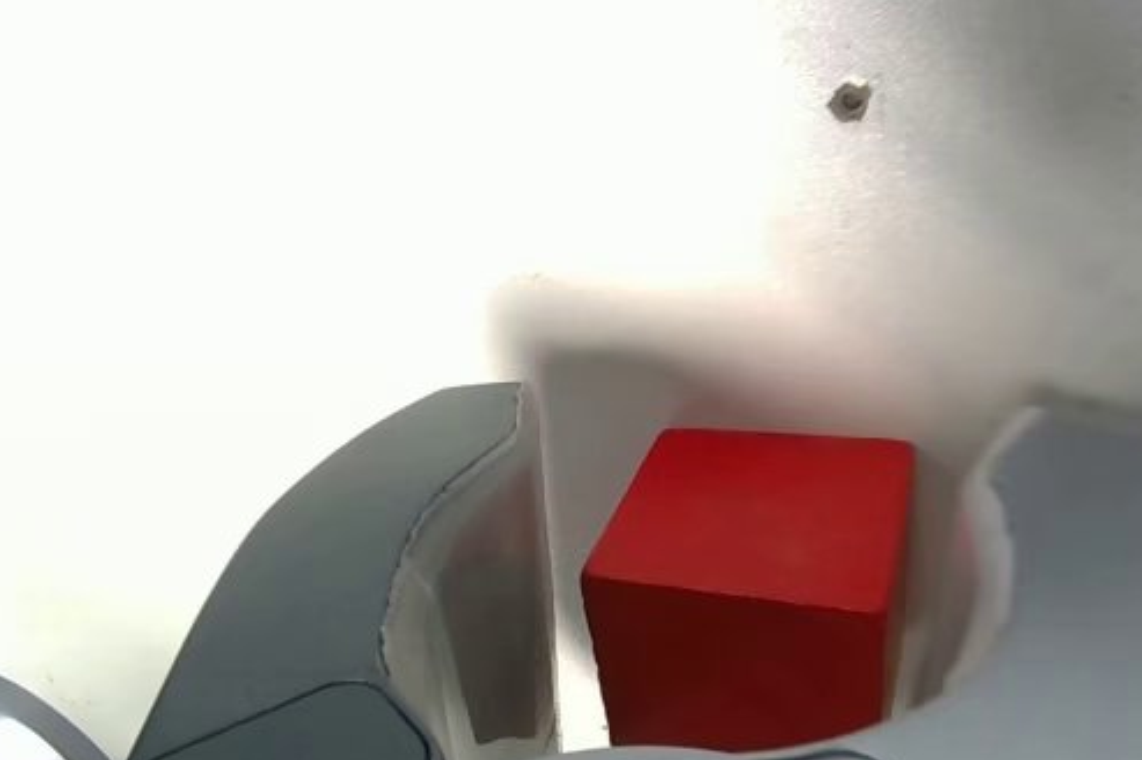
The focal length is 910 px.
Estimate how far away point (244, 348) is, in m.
0.186
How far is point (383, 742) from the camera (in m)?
0.070
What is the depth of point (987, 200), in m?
0.115
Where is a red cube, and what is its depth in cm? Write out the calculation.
Pixel: (744, 568)
Edges: (582, 581), (892, 600)
Size in pixels = √((892 - 582)² + (600 - 581)²) = 311 px
Real size ≈ 3.9 cm
Distance from the camera = focal length · real size / size in pixels = 910 · 3.9 / 311 = 11.4 cm
